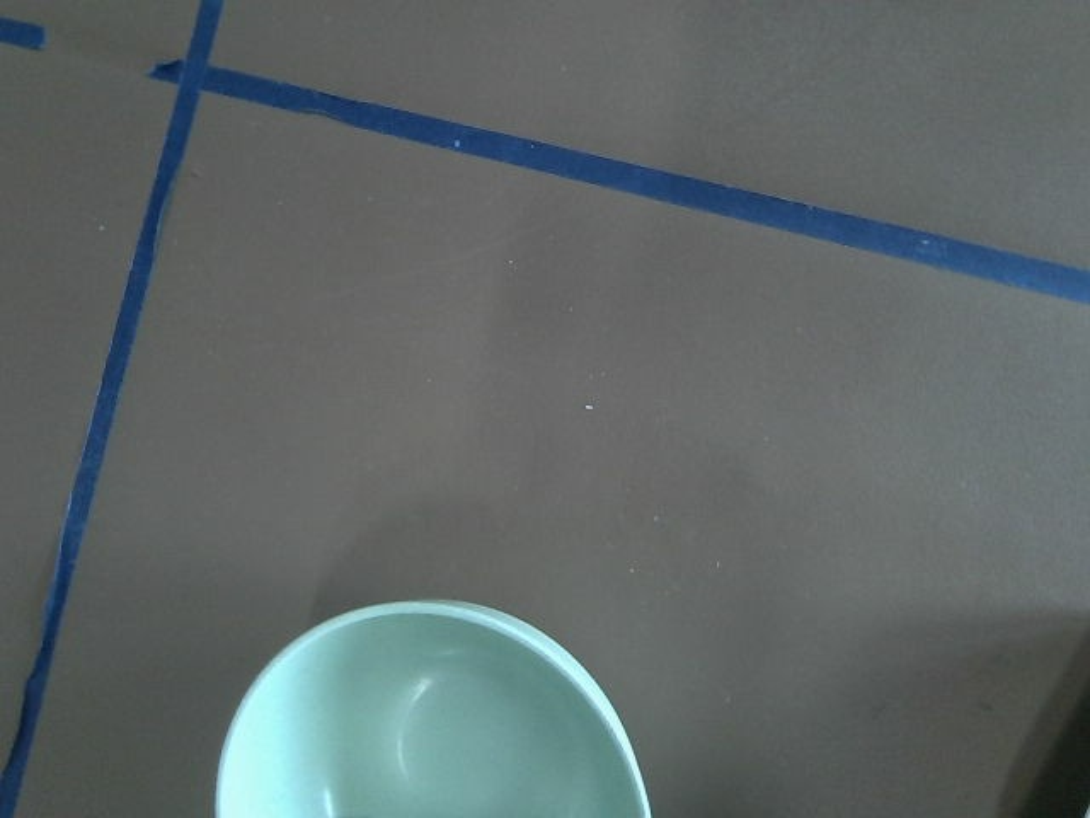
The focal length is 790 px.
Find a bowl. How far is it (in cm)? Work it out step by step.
Location: (402, 708)
Edges: (239, 709), (613, 709)
Span in pixels = 613 - 239 = 374 px
Actual span ≈ 12.2 cm
Depth = focal length × actual span / span in pixels = 790 × 12.2 / 374 = 25.8 cm
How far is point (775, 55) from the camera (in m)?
0.266
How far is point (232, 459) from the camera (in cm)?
30.5
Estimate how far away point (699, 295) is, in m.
0.271
